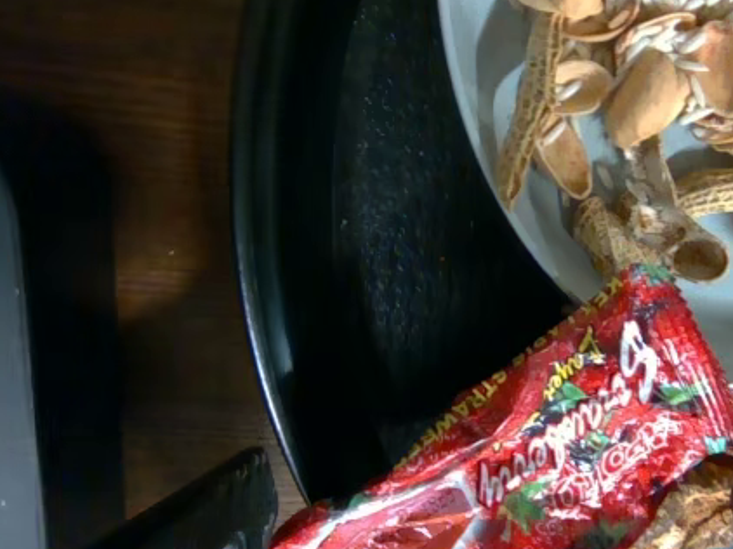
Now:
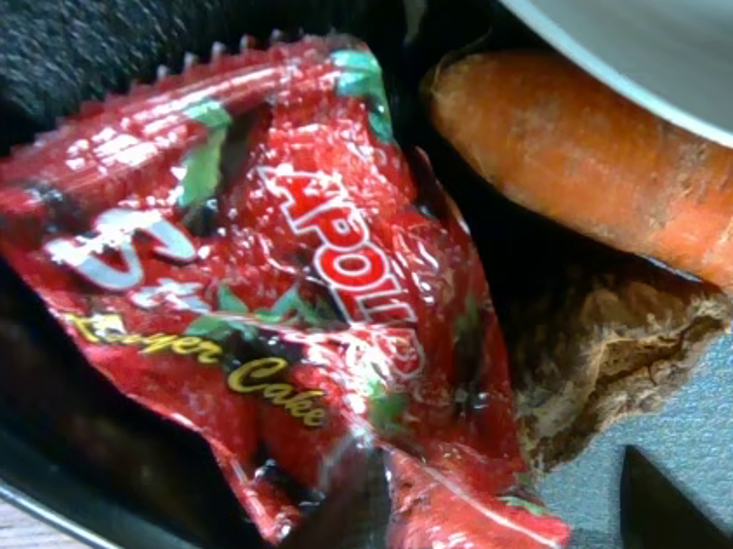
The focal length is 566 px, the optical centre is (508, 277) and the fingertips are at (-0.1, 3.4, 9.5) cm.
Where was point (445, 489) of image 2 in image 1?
out of view
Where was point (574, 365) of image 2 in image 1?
[676, 511]
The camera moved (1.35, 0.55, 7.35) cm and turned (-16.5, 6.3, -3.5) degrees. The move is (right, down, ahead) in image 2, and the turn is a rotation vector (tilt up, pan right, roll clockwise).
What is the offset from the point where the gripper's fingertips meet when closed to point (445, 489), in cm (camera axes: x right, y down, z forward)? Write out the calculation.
Same point in image 1: out of view, so can't triangulate
Depth by eye ≈ 8.7 cm
Right of the camera = (x − centre x) × depth ÷ focal length = (445 − 508) × 8.7 ÷ 566 = -1.0 cm
Down from the camera = (y − centre y) × depth ÷ focal length = (489 − 277) × 8.7 ÷ 566 = 3.3 cm
From the fingertips = (right, down, depth) − fingertips = (-1.0, 3.3, 8.7) − (-0.1, 3.4, 9.5) = (-0.9, -0.1, -0.8) cm
Between the fingers? yes
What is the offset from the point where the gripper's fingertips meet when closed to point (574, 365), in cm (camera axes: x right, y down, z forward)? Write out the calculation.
Same point in image 1: (676, 511)
Lens distortion: small, but there's too little parallax to triangulate reliably
Depth by eye ≈ 8.2 cm
Right of the camera = (x − centre x) × depth ÷ focal length = (574 − 508) × 8.2 ÷ 566 = 1.0 cm
Down from the camera = (y − centre y) × depth ÷ focal length = (365 − 277) × 8.2 ÷ 566 = 1.3 cm
From the fingertips = (right, down, depth) − fingertips = (1.0, 1.3, 8.2) − (-0.1, 3.4, 9.5) = (1.1, -2.1, -1.3) cm
Between the fingers? no
